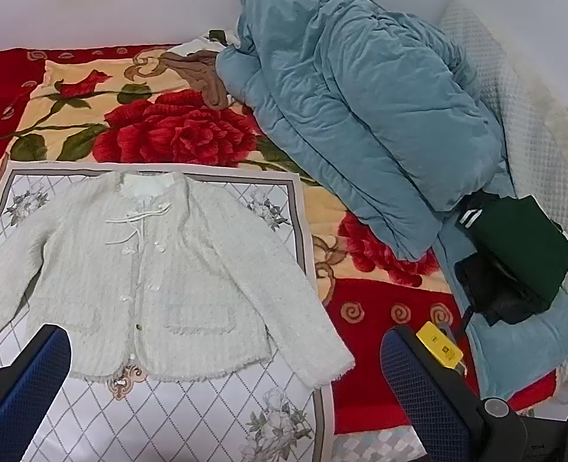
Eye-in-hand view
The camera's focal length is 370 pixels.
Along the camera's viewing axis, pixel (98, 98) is 102.2 centimeters out.
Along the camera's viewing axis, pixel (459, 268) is 93.5 centimeters out.
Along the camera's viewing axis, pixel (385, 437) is 70.3 centimeters out.
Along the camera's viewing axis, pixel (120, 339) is 65.8 centimeters out.
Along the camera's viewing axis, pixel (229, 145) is 102.4 centimeters out.
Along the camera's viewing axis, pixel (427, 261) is 96.1 centimeters out.
